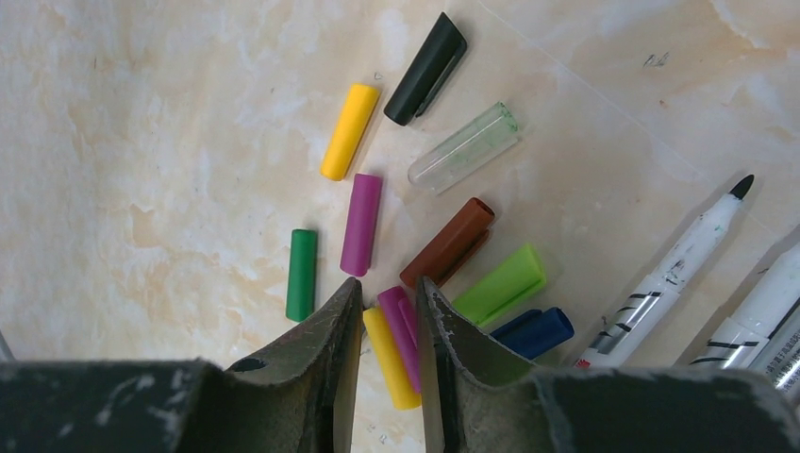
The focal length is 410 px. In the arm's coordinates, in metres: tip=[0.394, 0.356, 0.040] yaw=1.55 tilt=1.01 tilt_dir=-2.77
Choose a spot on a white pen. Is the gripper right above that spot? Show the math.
White pen: at (634, 320)
Going straight down, the gripper lands at: (402, 283)
Gap right in the image: about 0.078 m
Gap up in the image: about -0.006 m
Image right, in the arm's axes = (cos(yaw), sin(yaw)) = (cos(1.55), sin(1.55)) = (0.021, 1.000)
Image up, in the arm's axes = (-sin(yaw), cos(yaw)) = (-1.000, 0.021)
Move = gap right * image right + gap up * image up = 0.078 * (0.021, 1.000) + (-0.006) * (-1.000, 0.021) = (0.008, 0.078) m
Goal = tip + move = (0.394, 0.356) + (0.008, 0.078) = (0.402, 0.434) m
Length of the move = sqrt(0.008^2 + 0.078^2) = 0.078 m
Lined up (within 0.02 m)? 0.078 >= 0.02, so no
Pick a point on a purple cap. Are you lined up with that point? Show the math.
Purple cap: at (365, 197)
Going straight down, the gripper lands at: (402, 283)
Gap right in the image: about -0.018 m
Gap up in the image: about 0.035 m
Image right, in the arm's axes = (cos(yaw), sin(yaw)) = (cos(1.55), sin(1.55)) = (0.021, 1.000)
Image up, in the arm's axes = (-sin(yaw), cos(yaw)) = (-1.000, 0.021)
Move = gap right * image right + gap up * image up = -0.018 * (0.021, 1.000) + 0.035 * (-1.000, 0.021) = (-0.035, -0.017) m
Goal = tip + move = (0.394, 0.356) + (-0.035, -0.017) = (0.359, 0.339) m
Length of the move = sqrt((-0.035)^2 + (-0.017)^2) = 0.039 m
Lined up (within 0.02 m)? 0.039 >= 0.02, so no
